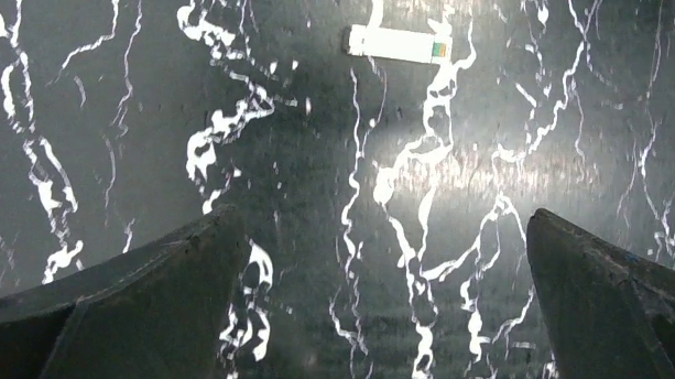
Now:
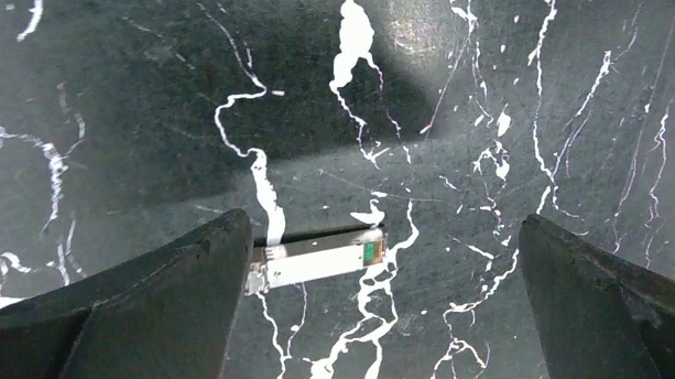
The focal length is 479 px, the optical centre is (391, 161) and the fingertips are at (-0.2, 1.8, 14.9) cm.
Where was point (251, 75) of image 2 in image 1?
out of view
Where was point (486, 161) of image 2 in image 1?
[529, 3]
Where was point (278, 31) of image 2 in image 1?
out of view
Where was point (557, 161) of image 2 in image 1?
[588, 20]
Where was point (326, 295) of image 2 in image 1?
[400, 92]
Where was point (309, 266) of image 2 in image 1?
[390, 41]
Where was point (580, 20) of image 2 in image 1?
out of view
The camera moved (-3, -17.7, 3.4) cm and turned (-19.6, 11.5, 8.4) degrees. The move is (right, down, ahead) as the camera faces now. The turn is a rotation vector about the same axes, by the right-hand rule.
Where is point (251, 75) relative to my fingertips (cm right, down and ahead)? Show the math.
Same point in image 1: out of view, so can't triangulate
Depth by eye ~ 14.3 cm
Right of the camera = (x - centre x) * depth / focal length = (251 - 391) * 14.3 / 479 = -4.2 cm
Down from the camera = (y - centre y) * depth / focal length = (75 - 161) * 14.3 / 479 = -2.6 cm
Offset = (right, down, depth) - fingertips = (-4.2, -2.6, 14.3) - (-0.2, 1.8, 14.9) = (-4.0, -4.4, -0.6) cm
Would closing now pinch that exact spot? no
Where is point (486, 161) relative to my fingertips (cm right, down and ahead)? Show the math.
Same point in image 1: (529, 3)
Lens distortion: small
Without the rotation = (529, 3) rotated by (19.6, -11.5, -8.4) degrees = (404, -216)
Shift in y = -216 - 161 = -377 px
Pixels from centre = -216 - 161 = -377 px
Depth = (focal length * move down - pixels from centre * move ahead) / shift = (479 * (-17.7) - (-377) * 3.4) / (-377) = (-8478.3 - (-1281.8)) / (-377) = -7196.5 / (-377) = 19.1 cm
Right of the camera = (x - centre x) * depth / focal length = (486 - 391) * 19.1 / 479 = 3.8 cm
Down from the camera = (y - centre y) * depth / focal length = (161 - 161) * 19.1 / 479 = 0.0 cm
Offset = (right, down, depth) - fingertips = (3.8, 0.0, 19.1) - (-0.2, 1.8, 14.9) = (4.0, -1.8, 4.2) cm
Would closing now pinch that exact spot? no
